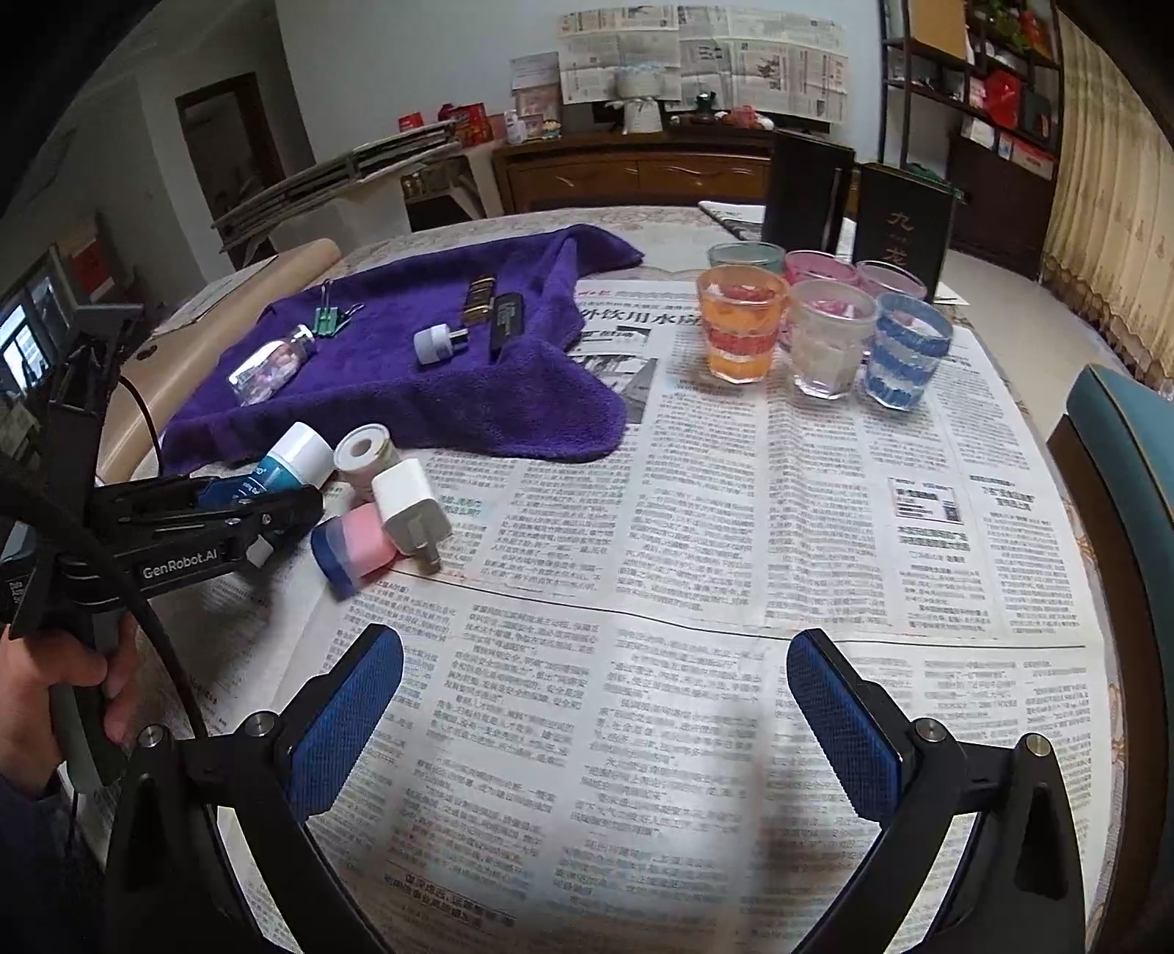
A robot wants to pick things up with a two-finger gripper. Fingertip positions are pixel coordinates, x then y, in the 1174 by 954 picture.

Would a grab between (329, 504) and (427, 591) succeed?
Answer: No

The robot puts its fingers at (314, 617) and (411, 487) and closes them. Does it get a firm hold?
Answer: No

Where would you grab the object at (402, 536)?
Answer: [[357, 494], [457, 591]]

